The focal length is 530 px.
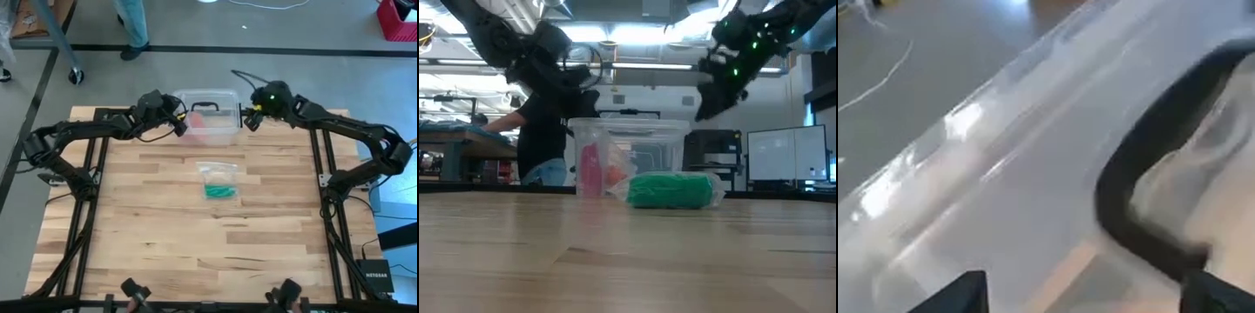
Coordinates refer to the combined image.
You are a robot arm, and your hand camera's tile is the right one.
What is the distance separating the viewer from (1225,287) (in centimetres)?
9.1

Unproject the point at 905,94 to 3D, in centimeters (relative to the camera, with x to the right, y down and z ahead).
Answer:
(-52.9, -22.7, 196.6)

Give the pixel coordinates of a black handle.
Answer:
[1121,184]

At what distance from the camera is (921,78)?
2.031m

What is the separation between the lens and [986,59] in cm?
206.5

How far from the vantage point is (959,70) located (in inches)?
80.08

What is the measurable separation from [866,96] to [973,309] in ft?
6.733

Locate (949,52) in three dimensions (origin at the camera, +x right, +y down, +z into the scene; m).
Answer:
(-0.397, -0.417, 2.160)

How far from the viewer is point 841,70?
7.285ft

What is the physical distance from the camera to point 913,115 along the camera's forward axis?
184.2 cm

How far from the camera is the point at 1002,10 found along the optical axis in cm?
237.9

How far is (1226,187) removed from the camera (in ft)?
1.147
